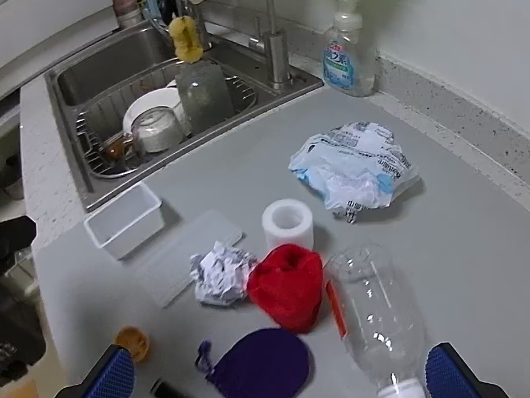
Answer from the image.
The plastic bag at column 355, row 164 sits 31 cm from the camera.
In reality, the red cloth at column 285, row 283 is 6 cm wide.
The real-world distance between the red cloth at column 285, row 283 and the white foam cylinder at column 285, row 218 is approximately 8 cm.
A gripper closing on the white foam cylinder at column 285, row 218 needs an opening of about 4 cm.
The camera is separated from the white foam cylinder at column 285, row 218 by 30 cm.
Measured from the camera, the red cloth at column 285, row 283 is 25 cm away.
